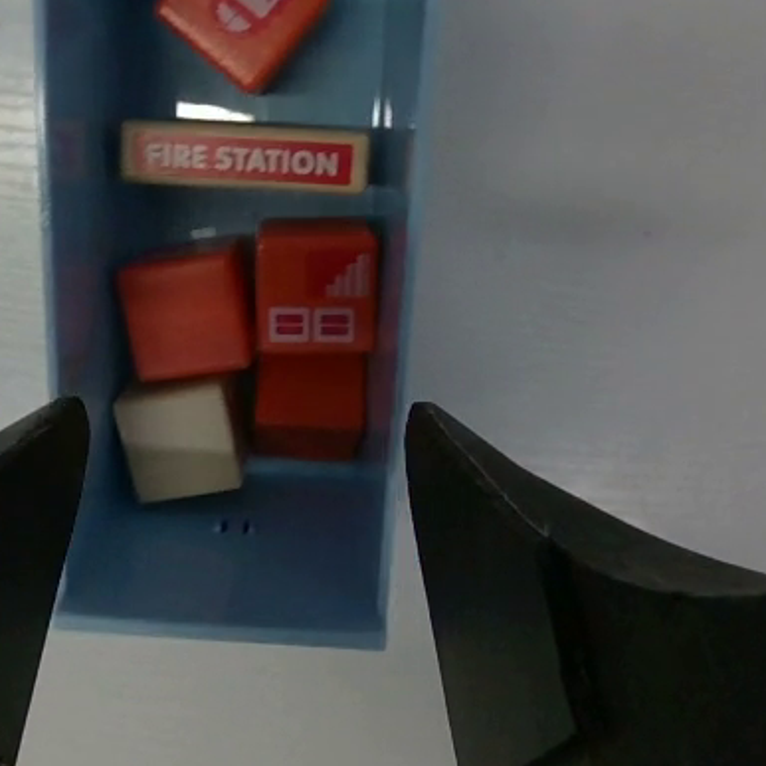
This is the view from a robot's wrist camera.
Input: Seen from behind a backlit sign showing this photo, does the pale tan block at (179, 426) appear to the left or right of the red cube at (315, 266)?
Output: right
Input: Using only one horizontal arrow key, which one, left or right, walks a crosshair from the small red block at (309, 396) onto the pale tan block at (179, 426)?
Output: left
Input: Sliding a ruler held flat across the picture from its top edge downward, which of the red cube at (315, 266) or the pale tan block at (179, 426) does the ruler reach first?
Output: the red cube
